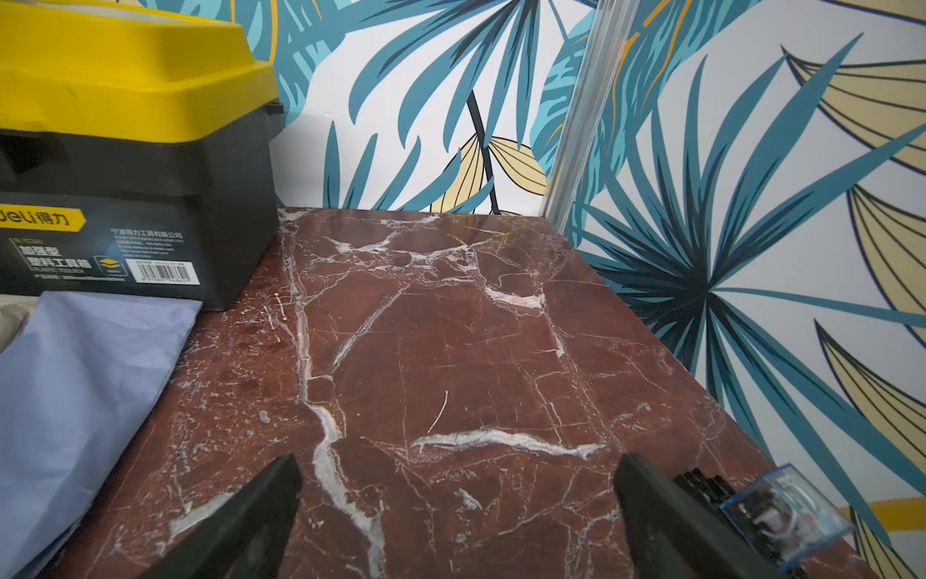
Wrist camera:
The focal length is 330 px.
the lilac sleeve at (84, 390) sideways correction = 20.5 centimetres to the left
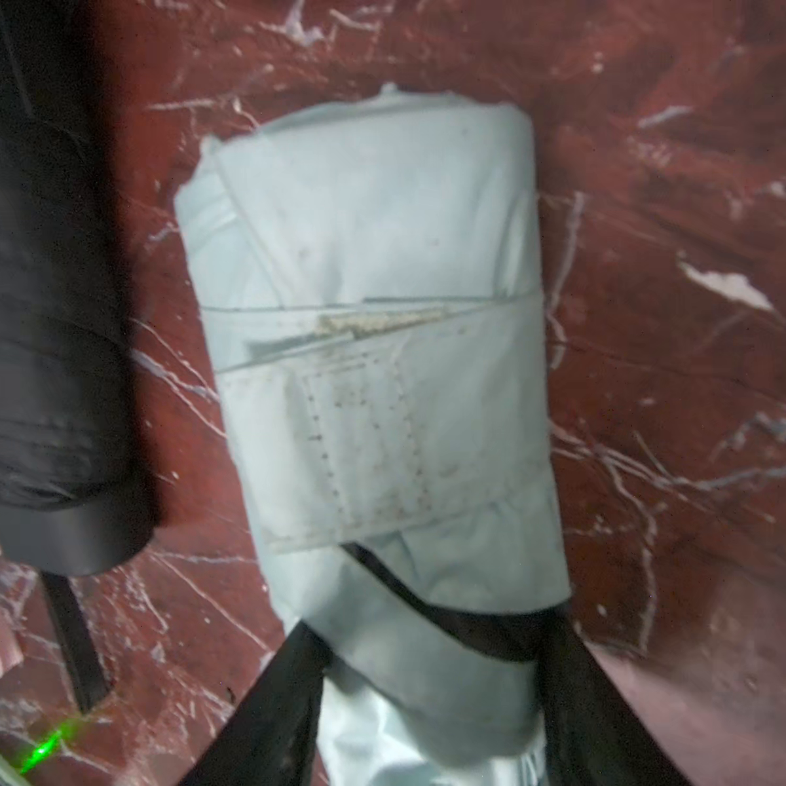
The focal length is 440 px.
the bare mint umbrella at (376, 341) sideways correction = 1.0 centimetres to the left
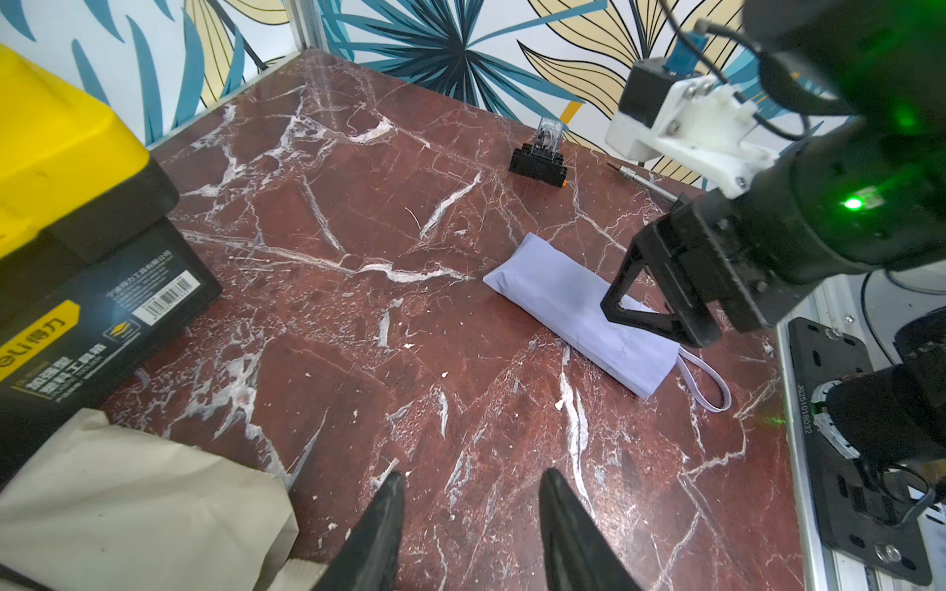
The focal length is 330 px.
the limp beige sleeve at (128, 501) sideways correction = 21.2 centimetres to the left
